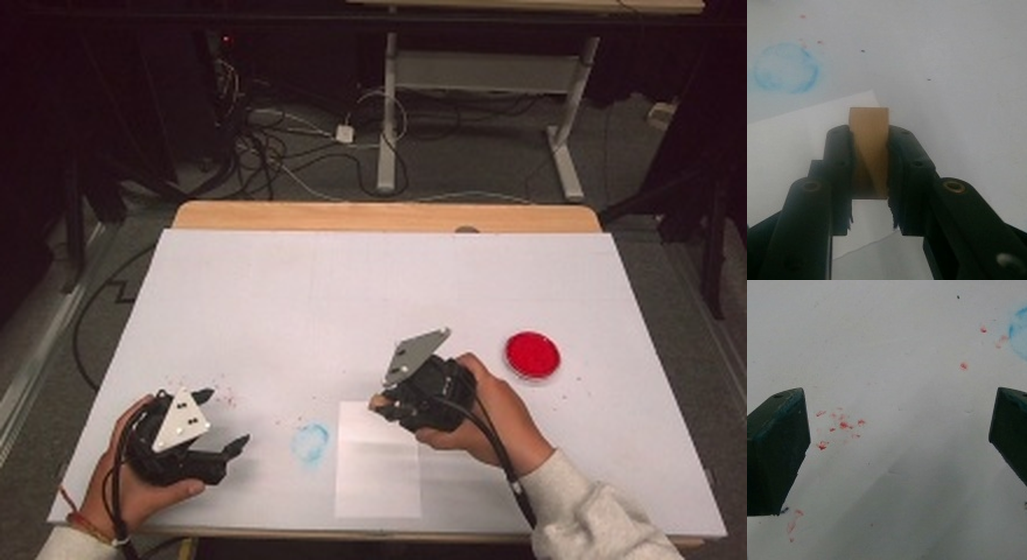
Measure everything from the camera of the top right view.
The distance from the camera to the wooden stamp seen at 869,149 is 3.9 inches.
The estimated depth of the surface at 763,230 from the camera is 2.5 inches.
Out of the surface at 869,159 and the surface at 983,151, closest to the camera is the surface at 869,159.
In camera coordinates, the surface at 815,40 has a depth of 7.8 inches.
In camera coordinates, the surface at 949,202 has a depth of 2.7 inches.
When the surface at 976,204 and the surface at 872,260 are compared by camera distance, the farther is the surface at 872,260.
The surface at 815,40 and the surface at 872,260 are 6.6 inches apart.
